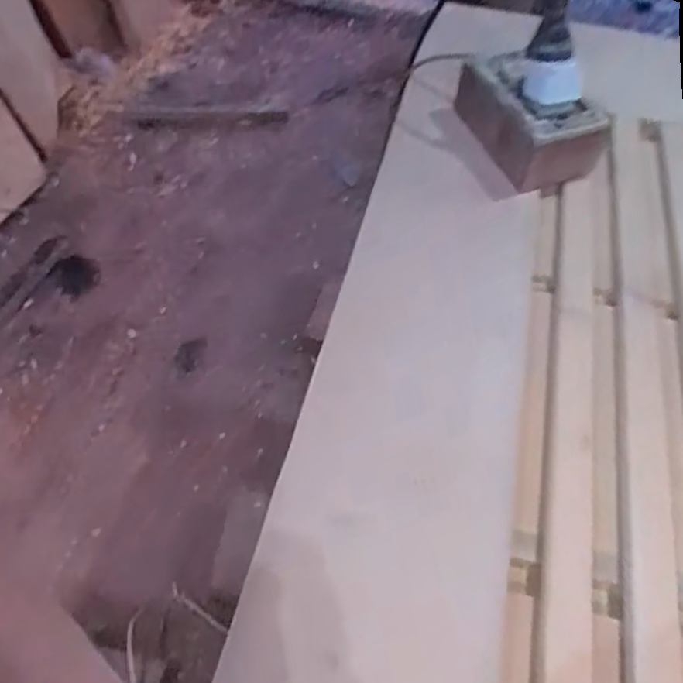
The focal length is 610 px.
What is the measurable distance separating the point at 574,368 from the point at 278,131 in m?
1.825

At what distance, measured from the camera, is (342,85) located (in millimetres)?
2241

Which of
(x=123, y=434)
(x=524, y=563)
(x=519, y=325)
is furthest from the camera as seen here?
(x=123, y=434)

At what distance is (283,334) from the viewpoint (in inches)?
61.02

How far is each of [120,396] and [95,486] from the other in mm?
211

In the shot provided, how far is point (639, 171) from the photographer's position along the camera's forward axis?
1.753ft

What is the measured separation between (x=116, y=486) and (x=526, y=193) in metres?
1.157

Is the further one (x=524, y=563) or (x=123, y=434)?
(x=123, y=434)

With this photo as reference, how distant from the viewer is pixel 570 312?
42.9cm

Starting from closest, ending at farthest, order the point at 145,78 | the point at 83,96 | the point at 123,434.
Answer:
the point at 123,434 → the point at 83,96 → the point at 145,78

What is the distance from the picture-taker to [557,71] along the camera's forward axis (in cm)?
45.9

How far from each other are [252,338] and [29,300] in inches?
21.46

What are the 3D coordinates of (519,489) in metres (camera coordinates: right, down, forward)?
(0.105, 0.087, 0.360)

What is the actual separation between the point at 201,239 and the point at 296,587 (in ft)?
4.764

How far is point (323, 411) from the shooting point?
373 mm

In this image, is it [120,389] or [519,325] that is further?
[120,389]

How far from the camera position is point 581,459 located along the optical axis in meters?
0.369

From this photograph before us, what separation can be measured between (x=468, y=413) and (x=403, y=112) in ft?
1.000

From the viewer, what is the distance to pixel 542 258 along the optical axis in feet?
1.530

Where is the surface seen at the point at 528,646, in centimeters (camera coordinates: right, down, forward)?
(9.5, 15.5, 31.0)

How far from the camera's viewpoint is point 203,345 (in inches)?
60.25

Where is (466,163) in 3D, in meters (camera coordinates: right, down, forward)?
(0.105, -0.149, 0.510)

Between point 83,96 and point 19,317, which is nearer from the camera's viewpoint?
point 19,317
